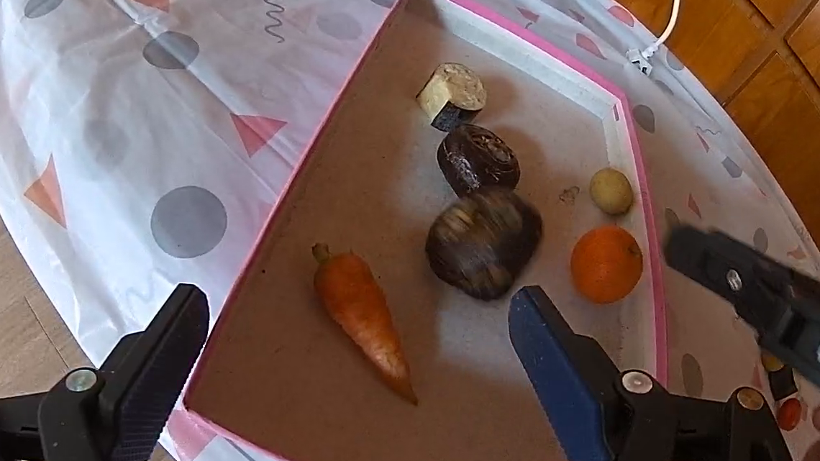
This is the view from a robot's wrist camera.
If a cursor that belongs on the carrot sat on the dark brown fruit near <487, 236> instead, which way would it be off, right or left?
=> right
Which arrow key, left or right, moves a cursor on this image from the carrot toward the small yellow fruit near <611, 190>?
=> right
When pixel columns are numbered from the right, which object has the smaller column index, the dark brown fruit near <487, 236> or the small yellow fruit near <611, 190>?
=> the small yellow fruit
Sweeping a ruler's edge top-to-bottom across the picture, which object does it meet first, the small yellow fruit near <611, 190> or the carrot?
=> the small yellow fruit
